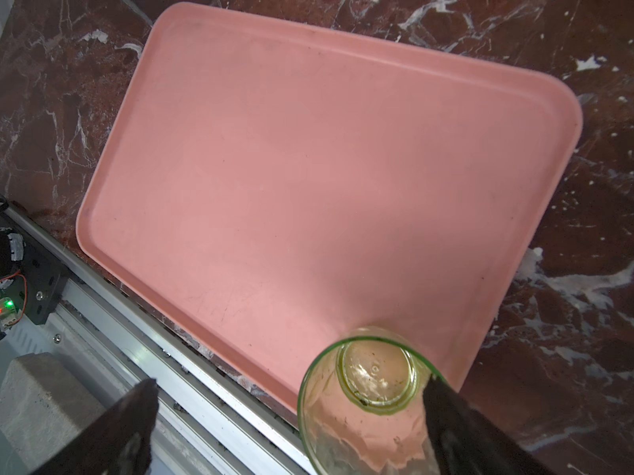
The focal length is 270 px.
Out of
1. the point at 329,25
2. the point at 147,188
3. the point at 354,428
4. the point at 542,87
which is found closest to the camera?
the point at 354,428

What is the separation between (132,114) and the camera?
280mm

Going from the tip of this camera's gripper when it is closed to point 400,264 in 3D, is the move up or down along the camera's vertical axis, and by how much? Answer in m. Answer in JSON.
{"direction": "up", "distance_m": 0.032}

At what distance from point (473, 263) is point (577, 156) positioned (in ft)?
0.297

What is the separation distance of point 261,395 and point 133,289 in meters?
0.154

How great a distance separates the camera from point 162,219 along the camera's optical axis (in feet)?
0.843

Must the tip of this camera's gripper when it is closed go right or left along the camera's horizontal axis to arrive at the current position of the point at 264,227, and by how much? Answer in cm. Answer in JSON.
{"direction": "left", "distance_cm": 3.5}

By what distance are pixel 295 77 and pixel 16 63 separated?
448 mm

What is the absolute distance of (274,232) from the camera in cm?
23.0

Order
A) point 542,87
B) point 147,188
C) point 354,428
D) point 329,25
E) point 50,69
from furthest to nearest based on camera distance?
point 50,69 → point 147,188 → point 329,25 → point 542,87 → point 354,428

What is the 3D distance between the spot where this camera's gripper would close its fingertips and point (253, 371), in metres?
0.139

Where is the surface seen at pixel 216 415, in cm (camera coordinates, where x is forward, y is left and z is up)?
(22.6, 8.8, -14.7)

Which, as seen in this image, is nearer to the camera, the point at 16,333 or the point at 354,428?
the point at 354,428

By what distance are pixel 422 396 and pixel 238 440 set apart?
0.624ft

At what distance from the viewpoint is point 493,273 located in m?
0.193

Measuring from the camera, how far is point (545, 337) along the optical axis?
188 millimetres

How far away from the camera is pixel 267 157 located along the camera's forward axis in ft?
0.785

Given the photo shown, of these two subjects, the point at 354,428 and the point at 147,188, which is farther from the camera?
the point at 147,188

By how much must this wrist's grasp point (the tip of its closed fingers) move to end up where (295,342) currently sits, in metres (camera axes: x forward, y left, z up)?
(0.123, 0.006, -0.029)

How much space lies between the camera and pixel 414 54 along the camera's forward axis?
0.700ft

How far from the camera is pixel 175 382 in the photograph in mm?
237

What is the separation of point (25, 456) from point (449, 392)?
1.205 ft

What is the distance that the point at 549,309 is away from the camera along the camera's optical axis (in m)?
0.189

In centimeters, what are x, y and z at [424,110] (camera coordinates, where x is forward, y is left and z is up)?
(21.5, -8.0, 9.0)

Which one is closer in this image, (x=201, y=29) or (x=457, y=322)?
(x=457, y=322)

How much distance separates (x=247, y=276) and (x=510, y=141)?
217mm

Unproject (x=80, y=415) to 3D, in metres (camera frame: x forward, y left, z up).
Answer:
(0.223, 0.218, -0.155)
